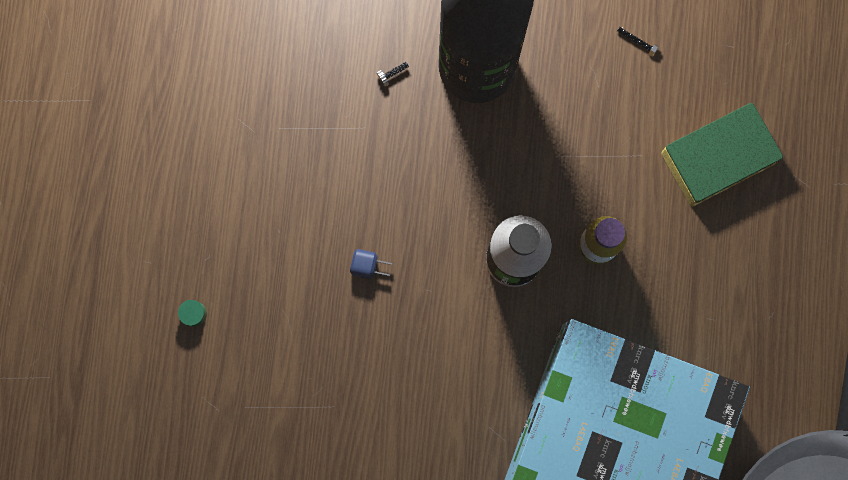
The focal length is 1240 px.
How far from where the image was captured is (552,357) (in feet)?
4.305

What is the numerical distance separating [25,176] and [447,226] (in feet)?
1.559

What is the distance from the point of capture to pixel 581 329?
1261 mm

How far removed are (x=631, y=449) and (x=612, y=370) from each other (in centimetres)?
8.1

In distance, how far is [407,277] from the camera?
1.368 metres

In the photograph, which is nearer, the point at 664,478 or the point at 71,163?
the point at 664,478

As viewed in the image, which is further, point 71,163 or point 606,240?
point 71,163

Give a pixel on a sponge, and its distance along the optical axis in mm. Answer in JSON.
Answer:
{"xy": [721, 154], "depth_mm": 1356}

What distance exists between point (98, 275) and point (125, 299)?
0.134 ft

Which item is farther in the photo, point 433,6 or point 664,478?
point 433,6

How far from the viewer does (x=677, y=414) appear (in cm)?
124.9

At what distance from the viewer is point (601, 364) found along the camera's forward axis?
1.256 m

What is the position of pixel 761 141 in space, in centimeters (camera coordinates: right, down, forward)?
(37.0, -10.8, 135.8)

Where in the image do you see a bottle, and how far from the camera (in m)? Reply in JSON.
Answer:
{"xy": [602, 240], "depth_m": 1.281}

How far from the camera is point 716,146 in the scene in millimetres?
1357

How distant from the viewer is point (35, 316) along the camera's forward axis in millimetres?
1362

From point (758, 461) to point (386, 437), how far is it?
1.292 ft

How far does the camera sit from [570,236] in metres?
1.375

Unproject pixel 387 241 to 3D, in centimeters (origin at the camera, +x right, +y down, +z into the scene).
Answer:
(-4.1, 0.2, 137.4)
